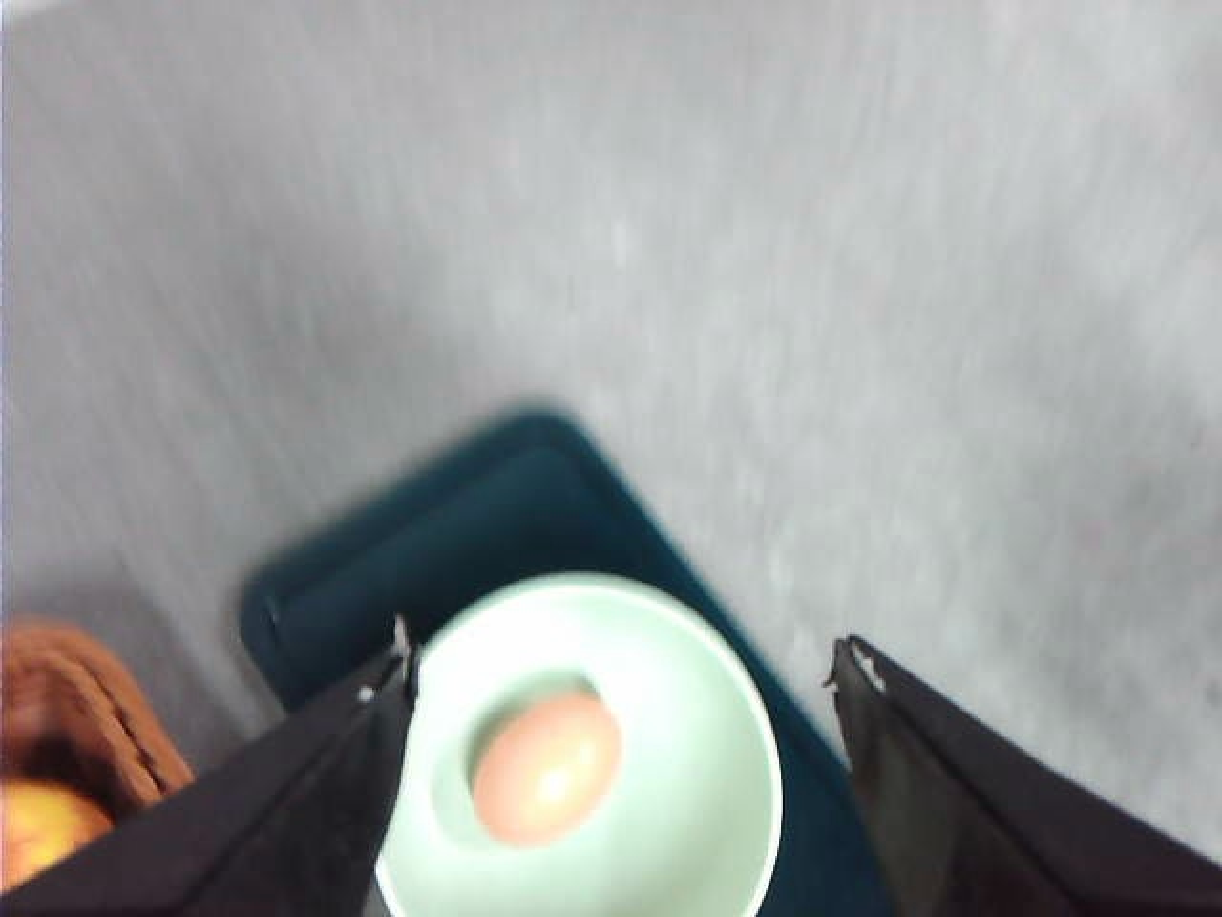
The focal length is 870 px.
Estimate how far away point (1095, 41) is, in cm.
56.3
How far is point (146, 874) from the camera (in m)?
0.073
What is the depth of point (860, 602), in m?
0.396
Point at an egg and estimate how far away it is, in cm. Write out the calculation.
Pixel: (548, 765)
Endpoints: (477, 812), (618, 727)
Size in pixels = sqrt((618 - 477)^2 + (812 - 727)^2) = 165 px
Actual size: about 6.1 cm
Distance = focal length * actual size / size in pixels = 870 * 6.1 / 165 = 32.2 cm
